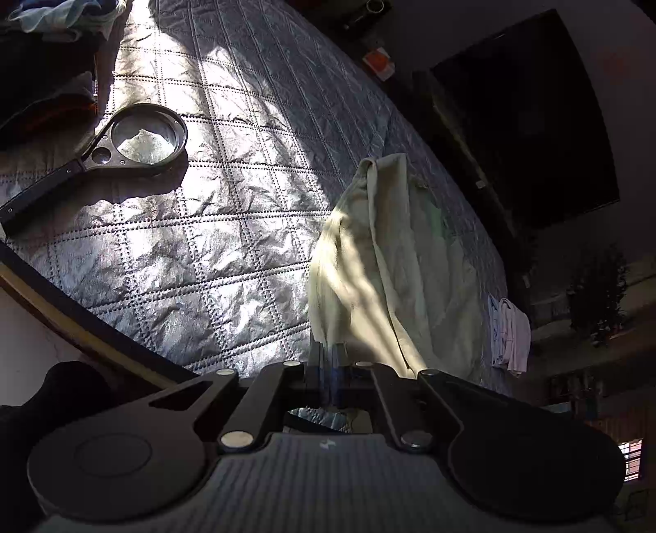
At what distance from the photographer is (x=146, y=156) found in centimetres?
18.5

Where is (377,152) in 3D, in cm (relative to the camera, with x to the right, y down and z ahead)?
(8.1, -20.0, 45.1)

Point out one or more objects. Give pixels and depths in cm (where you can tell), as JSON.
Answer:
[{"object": "black magnifier", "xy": [144, 140], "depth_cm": 18.5}, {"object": "pale cream garment", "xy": [386, 263]}, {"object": "silver quilted bed cover", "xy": [197, 230], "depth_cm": 20.8}]

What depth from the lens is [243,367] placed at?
20.4 cm

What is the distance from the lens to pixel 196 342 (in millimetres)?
185

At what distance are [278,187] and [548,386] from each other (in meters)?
4.66

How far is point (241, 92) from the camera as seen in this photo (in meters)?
0.28

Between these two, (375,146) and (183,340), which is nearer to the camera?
(183,340)

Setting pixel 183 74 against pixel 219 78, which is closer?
pixel 183 74

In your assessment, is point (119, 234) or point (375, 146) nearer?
point (119, 234)

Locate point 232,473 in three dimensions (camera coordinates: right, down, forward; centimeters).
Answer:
(-1.8, 3.7, 4.8)

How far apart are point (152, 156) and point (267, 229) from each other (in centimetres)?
11.5

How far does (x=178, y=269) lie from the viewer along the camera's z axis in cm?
19.1

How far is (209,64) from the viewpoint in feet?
0.84

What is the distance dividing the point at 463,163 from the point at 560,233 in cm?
113.6

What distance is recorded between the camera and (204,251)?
208mm

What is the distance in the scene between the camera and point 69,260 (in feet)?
0.45

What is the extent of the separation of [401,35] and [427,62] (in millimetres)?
181
